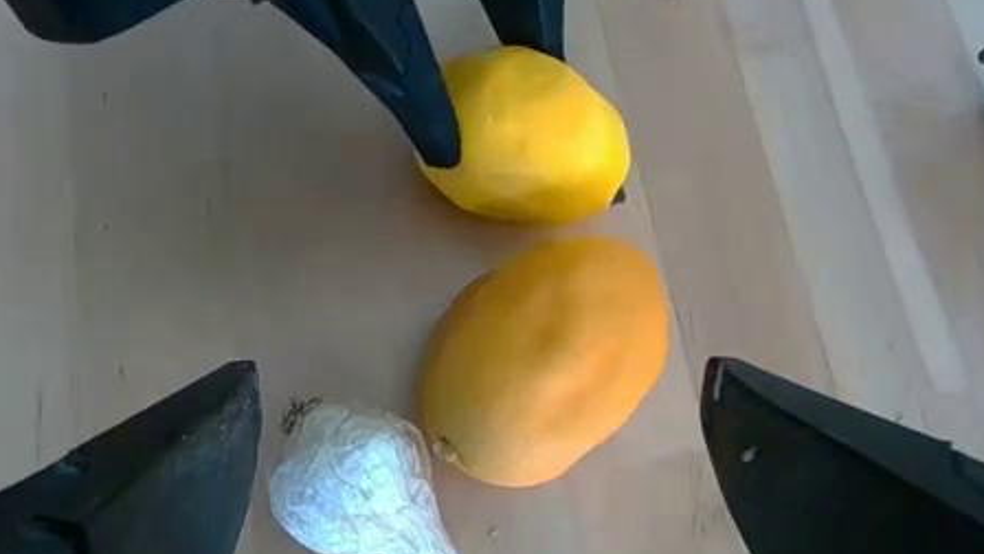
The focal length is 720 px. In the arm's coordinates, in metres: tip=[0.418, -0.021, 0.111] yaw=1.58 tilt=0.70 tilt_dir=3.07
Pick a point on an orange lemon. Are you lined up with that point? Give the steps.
Orange lemon: at (545, 359)
Spot straight below the gripper: (430, 450)
Error right in the picture: about 0.026 m
Error up in the picture: about 0.019 m
Picture right, in the arm's axes = (cos(yaw), sin(yaw)) = (cos(1.58), sin(1.58)) = (-0.009, 1.000)
Picture up, in the arm's axes = (-sin(yaw), cos(yaw)) = (-1.000, -0.009)
Move = error right * picture right + error up * picture up = 0.026 * (-0.009, 1.000) + 0.019 * (-1.000, -0.009) = (-0.019, 0.026) m
Target = tip + move = (0.418, -0.021) + (-0.019, 0.026) = (0.399, 0.005) m
Distance to move = sqrt((-0.019)^2 + 0.026^2) = 0.032 m
Lined up (within 0.02 m)? 0.032 >= 0.02, so no
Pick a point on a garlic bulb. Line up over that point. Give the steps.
Garlic bulb: at (363, 497)
Spot straight below the gripper: (430, 450)
Error right in the picture: about -0.017 m
Error up in the picture: about -0.013 m
Picture right, in the arm's axes = (cos(yaw), sin(yaw)) = (cos(1.58), sin(1.58)) = (-0.009, 1.000)
Picture up, in the arm's axes = (-sin(yaw), cos(yaw)) = (-1.000, -0.009)
Move = error right * picture right + error up * picture up = -0.017 * (-0.009, 1.000) + (-0.013) * (-1.000, -0.009) = (0.013, -0.017) m
Target = tip + move = (0.418, -0.021) + (0.013, -0.017) = (0.431, -0.038) m
Distance to move = sqrt(0.013^2 + (-0.017)^2) = 0.021 m
Lined up before moving (within 0.02 m)? 0.021 >= 0.02, so no
